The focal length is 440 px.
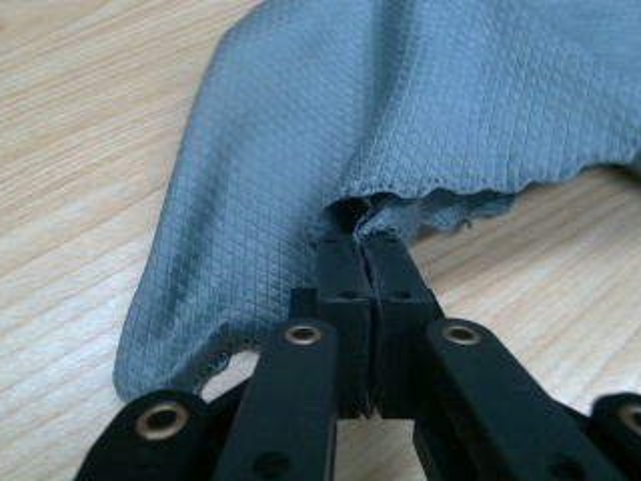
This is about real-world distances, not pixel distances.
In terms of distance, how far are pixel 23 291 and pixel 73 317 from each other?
0.017 meters

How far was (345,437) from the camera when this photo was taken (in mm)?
99

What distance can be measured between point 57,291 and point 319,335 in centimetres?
8.2

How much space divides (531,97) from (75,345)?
127 millimetres

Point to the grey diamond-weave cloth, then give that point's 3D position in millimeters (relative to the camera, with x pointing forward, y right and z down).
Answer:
(449, 111), at (104, 31, -31)

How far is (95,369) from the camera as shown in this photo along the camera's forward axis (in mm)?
104

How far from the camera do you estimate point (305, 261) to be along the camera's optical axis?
9.9 cm

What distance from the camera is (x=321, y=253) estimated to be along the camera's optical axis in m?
0.091

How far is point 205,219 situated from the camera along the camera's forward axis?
101 mm

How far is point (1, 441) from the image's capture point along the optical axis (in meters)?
0.097

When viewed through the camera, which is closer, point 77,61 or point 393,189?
point 393,189

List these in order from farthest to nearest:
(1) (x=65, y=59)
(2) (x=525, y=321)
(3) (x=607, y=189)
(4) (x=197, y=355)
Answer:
(1) (x=65, y=59), (3) (x=607, y=189), (2) (x=525, y=321), (4) (x=197, y=355)

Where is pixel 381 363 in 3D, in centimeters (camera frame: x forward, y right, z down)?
(7.5, 1.1, 2.1)

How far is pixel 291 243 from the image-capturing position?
0.100 metres

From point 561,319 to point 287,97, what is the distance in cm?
9.5

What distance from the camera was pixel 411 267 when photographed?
0.277 ft

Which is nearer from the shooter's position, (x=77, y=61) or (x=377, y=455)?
(x=377, y=455)

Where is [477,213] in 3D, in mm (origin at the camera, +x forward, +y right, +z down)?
(119, 43, -7)
